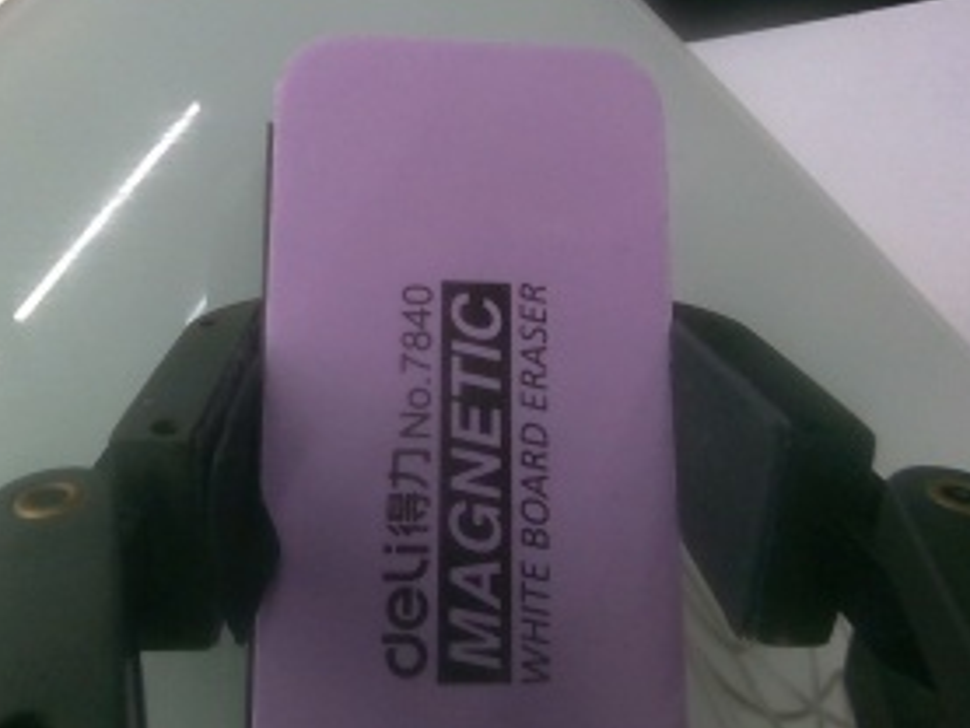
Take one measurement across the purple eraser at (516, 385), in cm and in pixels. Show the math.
Actual size ≈ 4.3 cm
Edge pixels: (267, 385), (667, 385)
Size in pixels = 667 - 267 = 400 px
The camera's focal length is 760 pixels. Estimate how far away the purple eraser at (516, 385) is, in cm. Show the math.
Depth = focal length × actual size / size in pixels = 760 × 4.3 / 400 = 8.2 cm
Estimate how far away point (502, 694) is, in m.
0.077
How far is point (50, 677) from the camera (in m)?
0.047
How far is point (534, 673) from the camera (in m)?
0.078
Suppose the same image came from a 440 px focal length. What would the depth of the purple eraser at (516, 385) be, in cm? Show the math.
Depth = focal length × actual size / size in pixels = 440 × 4.3 / 400 = 4.7 cm
